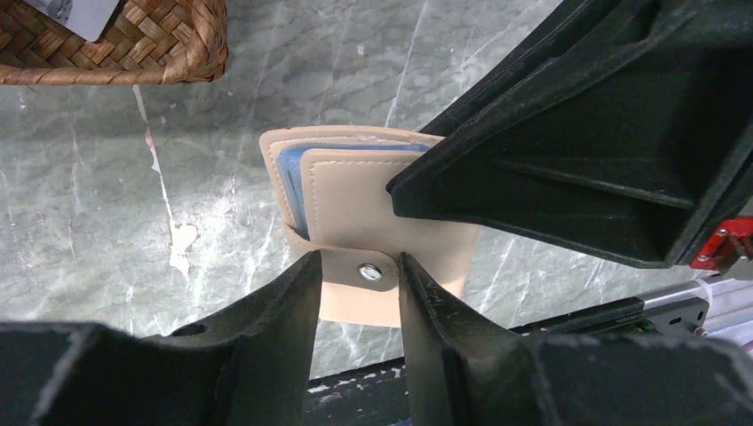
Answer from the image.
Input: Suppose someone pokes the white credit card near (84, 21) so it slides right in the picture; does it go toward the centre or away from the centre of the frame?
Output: Toward the centre.
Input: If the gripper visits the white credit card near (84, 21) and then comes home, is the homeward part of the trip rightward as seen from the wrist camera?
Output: Yes.
